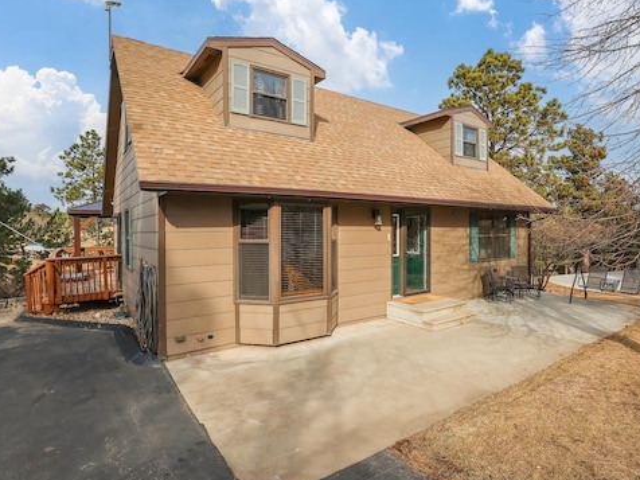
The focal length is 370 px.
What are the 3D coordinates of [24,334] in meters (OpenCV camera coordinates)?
(-5.57, 1.79, 7.54)

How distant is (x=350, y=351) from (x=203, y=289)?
102 inches

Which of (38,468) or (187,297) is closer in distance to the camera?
(38,468)

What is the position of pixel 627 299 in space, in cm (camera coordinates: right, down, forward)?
(934, 179, 1030)

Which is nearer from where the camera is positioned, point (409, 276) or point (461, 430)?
point (461, 430)

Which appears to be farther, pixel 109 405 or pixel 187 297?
pixel 187 297

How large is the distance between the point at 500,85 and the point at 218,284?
18.0 meters

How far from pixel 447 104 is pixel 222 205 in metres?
16.3

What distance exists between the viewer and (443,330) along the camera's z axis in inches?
285

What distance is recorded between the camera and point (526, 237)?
12.2 m

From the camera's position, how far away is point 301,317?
6.56 metres

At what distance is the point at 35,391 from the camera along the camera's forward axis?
4891mm

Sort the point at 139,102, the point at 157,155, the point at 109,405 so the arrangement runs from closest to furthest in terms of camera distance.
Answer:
1. the point at 109,405
2. the point at 157,155
3. the point at 139,102

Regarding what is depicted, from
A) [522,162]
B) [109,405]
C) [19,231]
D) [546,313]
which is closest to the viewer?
[109,405]

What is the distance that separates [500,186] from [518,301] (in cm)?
379

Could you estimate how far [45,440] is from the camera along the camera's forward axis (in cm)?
373

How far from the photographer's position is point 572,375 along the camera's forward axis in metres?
4.70

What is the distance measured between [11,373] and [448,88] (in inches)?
793

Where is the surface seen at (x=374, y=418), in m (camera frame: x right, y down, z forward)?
(0.59, 1.89, 3.85)

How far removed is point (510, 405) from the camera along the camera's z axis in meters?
3.91

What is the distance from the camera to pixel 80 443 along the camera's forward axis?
3.65 meters

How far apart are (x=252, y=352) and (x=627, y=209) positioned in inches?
215

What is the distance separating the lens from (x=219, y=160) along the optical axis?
6.28 m
